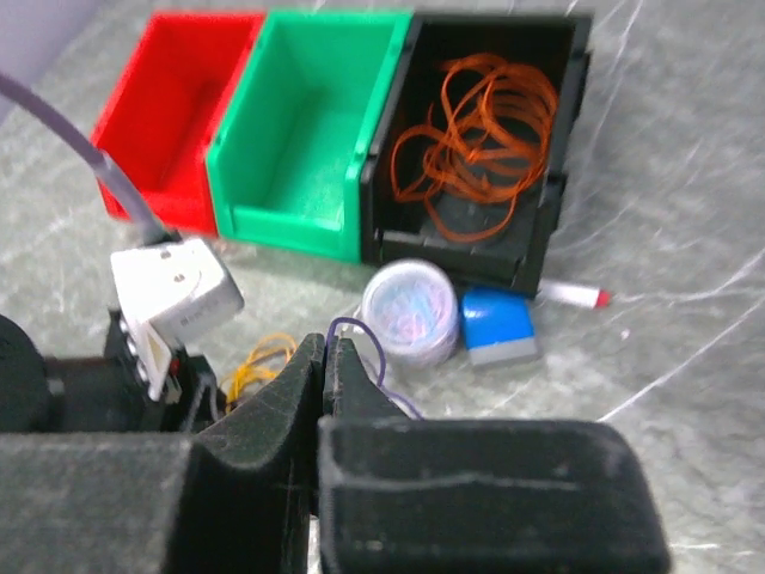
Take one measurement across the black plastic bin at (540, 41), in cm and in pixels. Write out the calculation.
True size ≈ 11.7 cm
Opposite edges: (381, 121), (565, 157)
Apparent size = sqrt((565 - 381)^2 + (157 - 121)^2) = 187 px
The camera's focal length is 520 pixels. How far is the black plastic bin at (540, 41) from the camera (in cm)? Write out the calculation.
Depth = focal length * true size / apparent size = 520 * 11.7 / 187 = 32.5 cm
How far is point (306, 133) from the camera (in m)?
0.456
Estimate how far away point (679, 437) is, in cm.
30.3
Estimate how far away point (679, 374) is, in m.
0.314
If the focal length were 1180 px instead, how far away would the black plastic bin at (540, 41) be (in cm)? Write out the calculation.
Depth = focal length * true size / apparent size = 1180 * 11.7 / 187 = 73.8 cm
